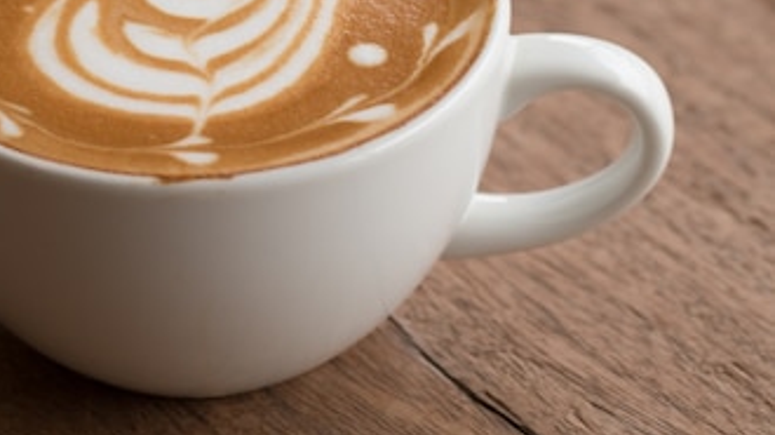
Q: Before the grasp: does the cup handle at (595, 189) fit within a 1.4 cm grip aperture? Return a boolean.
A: false
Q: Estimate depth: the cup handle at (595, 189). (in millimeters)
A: 455
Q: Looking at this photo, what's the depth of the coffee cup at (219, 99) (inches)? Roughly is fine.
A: 17
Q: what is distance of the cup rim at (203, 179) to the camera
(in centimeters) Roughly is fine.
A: 42
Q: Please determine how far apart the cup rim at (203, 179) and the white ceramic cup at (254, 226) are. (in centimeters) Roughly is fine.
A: 1
